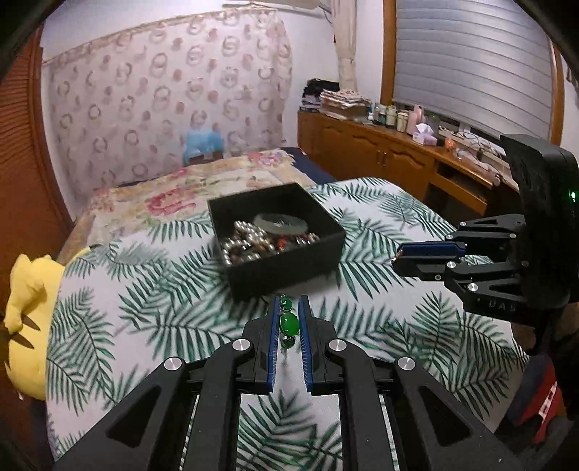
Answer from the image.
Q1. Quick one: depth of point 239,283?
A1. It's roughly 20.5 cm from the lens.

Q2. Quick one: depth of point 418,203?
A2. It's roughly 39.3 cm from the lens.

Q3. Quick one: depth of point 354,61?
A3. It's roughly 149.9 cm from the lens.

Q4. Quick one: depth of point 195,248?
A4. It's roughly 28.5 cm from the lens.

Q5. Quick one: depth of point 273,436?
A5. It's roughly 12.6 cm from the lens.

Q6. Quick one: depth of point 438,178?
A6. It's roughly 101.4 cm from the lens.

